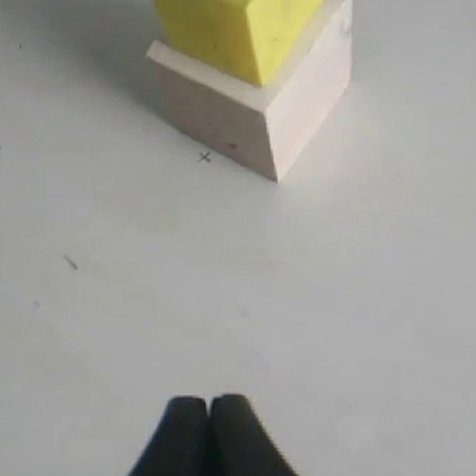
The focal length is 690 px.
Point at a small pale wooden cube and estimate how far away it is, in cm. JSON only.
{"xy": [263, 126], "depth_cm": 36.6}
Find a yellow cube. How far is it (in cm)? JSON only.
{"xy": [238, 28], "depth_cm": 31.8}
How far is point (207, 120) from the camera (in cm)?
40.6
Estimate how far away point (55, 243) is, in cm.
44.0
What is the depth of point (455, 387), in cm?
36.2
